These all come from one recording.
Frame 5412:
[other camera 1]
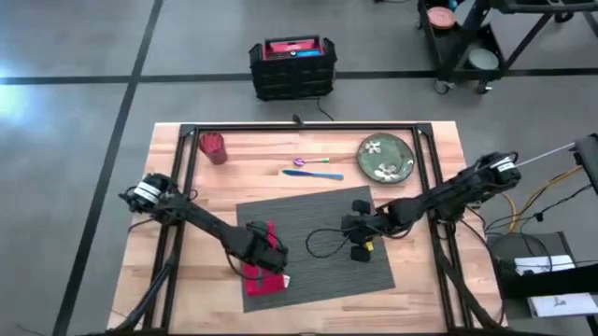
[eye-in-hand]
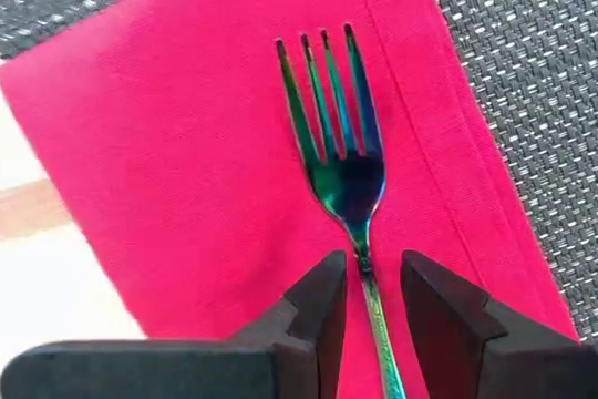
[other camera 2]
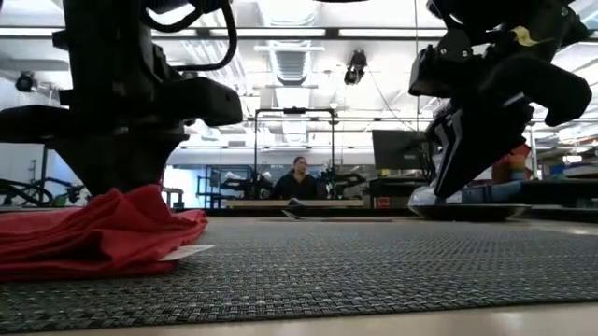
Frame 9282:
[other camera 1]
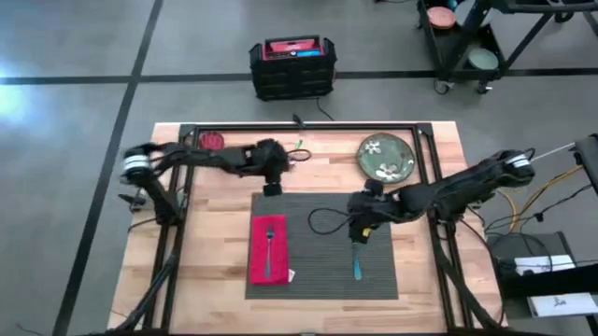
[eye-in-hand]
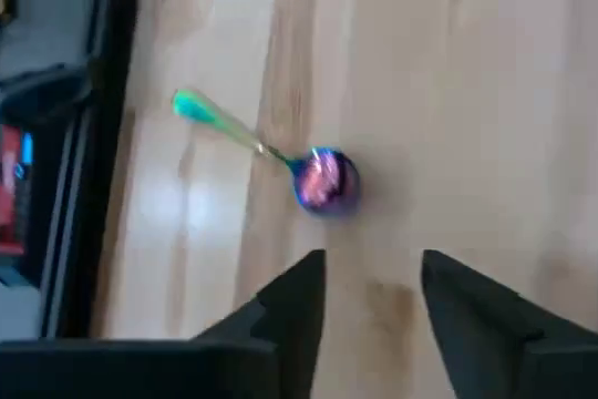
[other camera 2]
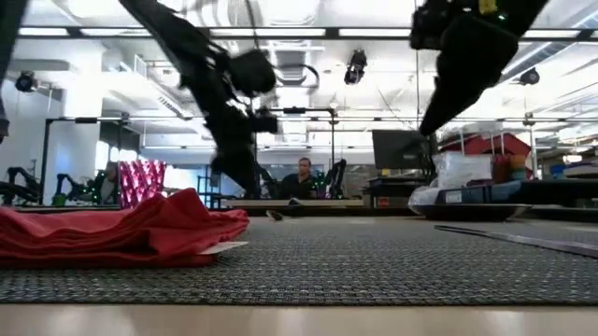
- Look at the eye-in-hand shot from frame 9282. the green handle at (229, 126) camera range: 7.7 inches
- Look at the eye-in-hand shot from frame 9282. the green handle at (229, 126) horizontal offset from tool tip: left: 2.8 inches
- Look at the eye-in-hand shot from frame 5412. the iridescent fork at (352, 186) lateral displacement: left: 0.3 inches
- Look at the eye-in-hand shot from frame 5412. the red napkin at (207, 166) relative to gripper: left: 2.0 inches, up: 1.1 inches, forward: 0.4 inches
